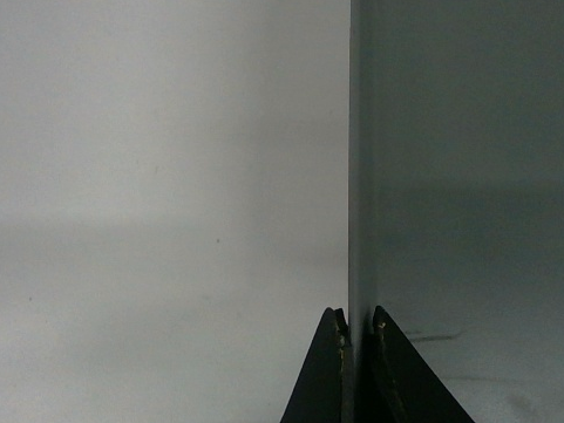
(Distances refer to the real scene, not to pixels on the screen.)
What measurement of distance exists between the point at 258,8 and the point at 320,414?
0.223m

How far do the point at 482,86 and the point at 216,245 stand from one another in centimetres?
12.7

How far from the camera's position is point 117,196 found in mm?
212

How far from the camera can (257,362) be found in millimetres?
188

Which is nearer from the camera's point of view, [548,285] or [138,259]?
[548,285]

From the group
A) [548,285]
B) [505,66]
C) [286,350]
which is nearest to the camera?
[548,285]

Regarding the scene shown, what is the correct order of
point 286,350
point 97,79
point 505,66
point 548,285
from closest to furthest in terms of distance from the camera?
point 548,285, point 505,66, point 286,350, point 97,79

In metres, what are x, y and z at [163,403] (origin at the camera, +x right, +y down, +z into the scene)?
(-0.046, 0.074, 0.184)

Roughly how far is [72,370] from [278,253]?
0.094m

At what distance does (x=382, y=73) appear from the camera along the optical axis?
0.133 m

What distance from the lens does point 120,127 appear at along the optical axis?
0.732 ft

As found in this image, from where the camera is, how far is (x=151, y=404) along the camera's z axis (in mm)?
184

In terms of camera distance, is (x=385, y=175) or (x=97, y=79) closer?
(x=385, y=175)

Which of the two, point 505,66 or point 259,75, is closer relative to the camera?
point 505,66

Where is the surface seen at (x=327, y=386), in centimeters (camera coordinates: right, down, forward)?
(0.7, 2.8, 7.4)

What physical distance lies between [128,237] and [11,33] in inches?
4.74

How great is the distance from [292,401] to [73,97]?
20.0 centimetres

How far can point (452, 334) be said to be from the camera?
102 millimetres

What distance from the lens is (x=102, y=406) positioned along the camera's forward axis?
0.185m

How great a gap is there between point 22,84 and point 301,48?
13.3 cm

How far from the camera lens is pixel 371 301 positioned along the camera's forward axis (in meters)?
0.117

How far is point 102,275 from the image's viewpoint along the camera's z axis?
0.662 ft

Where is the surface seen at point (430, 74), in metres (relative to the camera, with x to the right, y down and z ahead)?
(0.039, -0.036, 0.122)
